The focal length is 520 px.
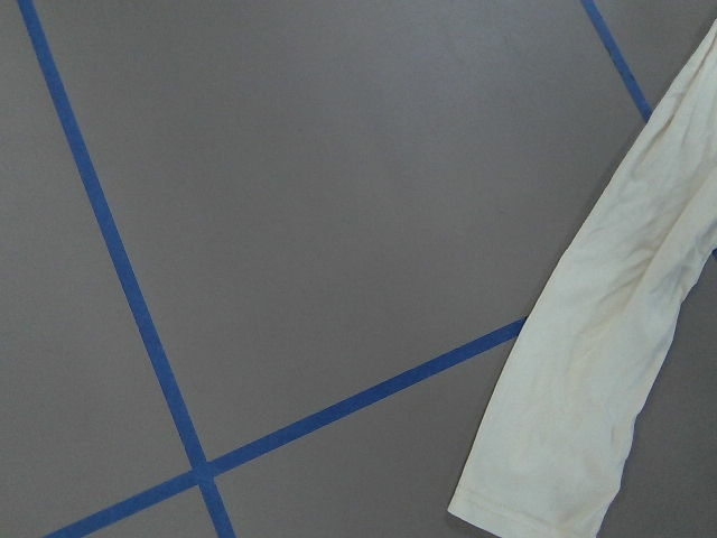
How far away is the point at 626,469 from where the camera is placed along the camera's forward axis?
1.159 ft

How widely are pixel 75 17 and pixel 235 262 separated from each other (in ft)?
0.694

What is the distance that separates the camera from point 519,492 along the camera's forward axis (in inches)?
13.34

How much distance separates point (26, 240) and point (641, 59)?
0.469m

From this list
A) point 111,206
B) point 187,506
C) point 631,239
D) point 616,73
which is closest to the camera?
point 187,506

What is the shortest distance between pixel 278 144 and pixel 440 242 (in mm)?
134

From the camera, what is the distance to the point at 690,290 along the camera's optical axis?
1.246ft

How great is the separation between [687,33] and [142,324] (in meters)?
0.472

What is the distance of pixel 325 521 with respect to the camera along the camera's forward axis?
12.96 inches

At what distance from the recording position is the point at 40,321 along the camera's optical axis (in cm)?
33.1

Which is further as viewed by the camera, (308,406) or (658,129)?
(658,129)

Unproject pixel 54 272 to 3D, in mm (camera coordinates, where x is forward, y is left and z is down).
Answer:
(337, 197, 1)

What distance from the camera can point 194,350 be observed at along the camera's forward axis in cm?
33.8

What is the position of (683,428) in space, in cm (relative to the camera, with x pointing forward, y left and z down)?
(36.2, -22.7, 10.9)

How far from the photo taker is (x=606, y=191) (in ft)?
1.258

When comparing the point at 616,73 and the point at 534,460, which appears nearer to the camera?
the point at 534,460

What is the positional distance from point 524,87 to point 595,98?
0.056m

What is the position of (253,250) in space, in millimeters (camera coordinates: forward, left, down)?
(353, 71, -15)

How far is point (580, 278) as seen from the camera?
36.9cm

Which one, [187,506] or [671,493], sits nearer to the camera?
[187,506]

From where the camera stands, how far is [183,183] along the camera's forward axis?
0.356 meters

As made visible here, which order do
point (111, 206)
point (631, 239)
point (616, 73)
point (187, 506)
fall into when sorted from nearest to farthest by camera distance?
1. point (187, 506)
2. point (111, 206)
3. point (631, 239)
4. point (616, 73)

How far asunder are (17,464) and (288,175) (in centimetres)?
24.9
